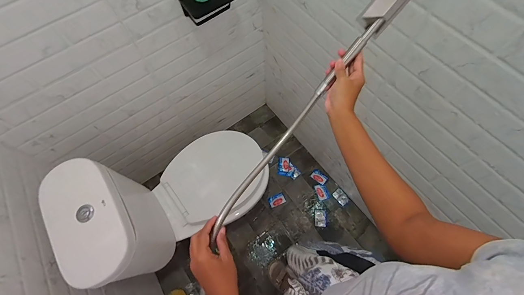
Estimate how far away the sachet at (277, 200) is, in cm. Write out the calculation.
Opposite edges: (269, 204), (284, 196)
Actual span: about 9.6 cm
Apparent span = sqrt((284 - 269)^2 + (204 - 196)^2) = 17 px
Focal length: about 260 px
Depth = focal length * actual span / apparent span = 260 * 9.6 / 17 = 146.8 cm
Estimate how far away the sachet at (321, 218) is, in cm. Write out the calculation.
Opposite edges: (320, 209), (320, 227)
Actual span: about 9.4 cm
Apparent span = 227 - 209 = 18 px
Depth = focal length * actual span / apparent span = 260 * 9.4 / 18 = 135.8 cm
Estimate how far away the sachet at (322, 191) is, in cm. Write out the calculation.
Opposite edges: (318, 184), (325, 200)
Actual span: about 9.4 cm
Apparent span = sqrt((325 - 318)^2 + (200 - 184)^2) = 17 px
Depth = focal length * actual span / apparent span = 260 * 9.4 / 17 = 143.8 cm
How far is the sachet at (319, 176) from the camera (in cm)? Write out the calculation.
Opposite edges: (312, 171), (326, 182)
Actual span: about 10.2 cm
Apparent span = sqrt((326 - 312)^2 + (182 - 171)^2) = 18 px
Depth = focal length * actual span / apparent span = 260 * 10.2 / 18 = 147.3 cm
